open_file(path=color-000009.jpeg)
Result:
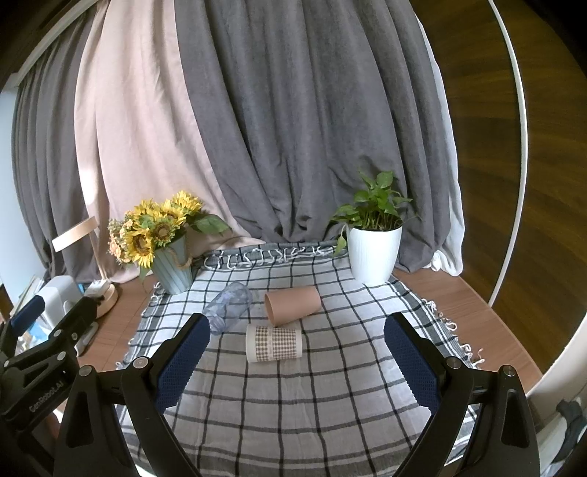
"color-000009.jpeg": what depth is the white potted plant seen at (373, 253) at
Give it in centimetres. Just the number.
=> 50.8
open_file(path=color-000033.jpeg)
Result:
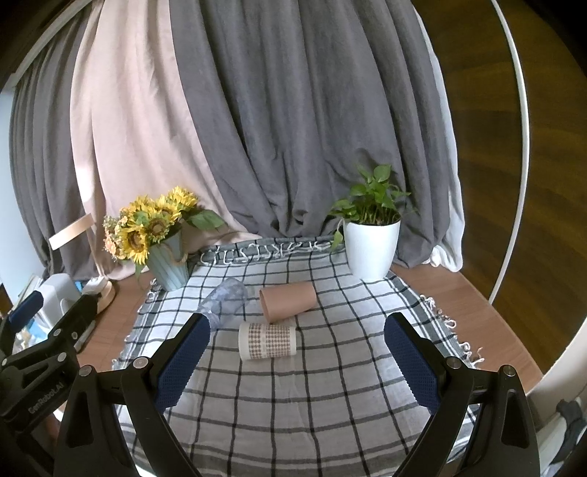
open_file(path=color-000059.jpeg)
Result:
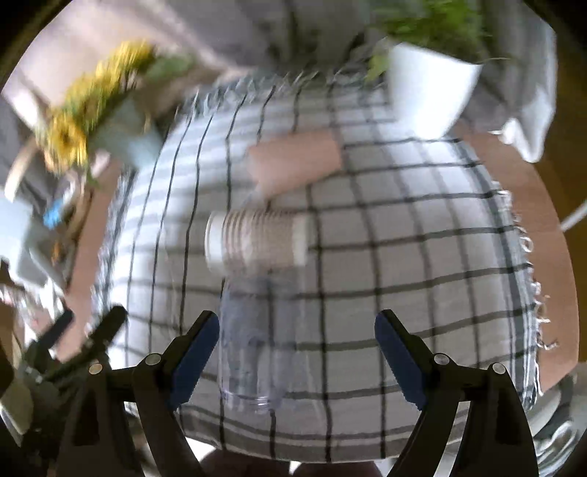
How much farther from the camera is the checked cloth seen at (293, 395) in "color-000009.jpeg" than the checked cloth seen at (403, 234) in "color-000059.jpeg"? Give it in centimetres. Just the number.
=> 7.4
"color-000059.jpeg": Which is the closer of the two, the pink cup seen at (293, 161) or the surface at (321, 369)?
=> surface at (321, 369)
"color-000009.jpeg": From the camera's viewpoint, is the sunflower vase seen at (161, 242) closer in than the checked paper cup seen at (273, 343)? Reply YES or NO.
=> NO
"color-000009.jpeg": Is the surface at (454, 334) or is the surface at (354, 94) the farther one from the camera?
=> surface at (354, 94)
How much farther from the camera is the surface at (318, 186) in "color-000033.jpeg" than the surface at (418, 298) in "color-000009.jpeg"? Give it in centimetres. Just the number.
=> 12.0
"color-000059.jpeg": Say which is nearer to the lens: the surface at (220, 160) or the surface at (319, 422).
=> surface at (319, 422)
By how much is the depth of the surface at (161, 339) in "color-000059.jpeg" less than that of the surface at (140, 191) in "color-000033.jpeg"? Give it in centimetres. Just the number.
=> 30.9
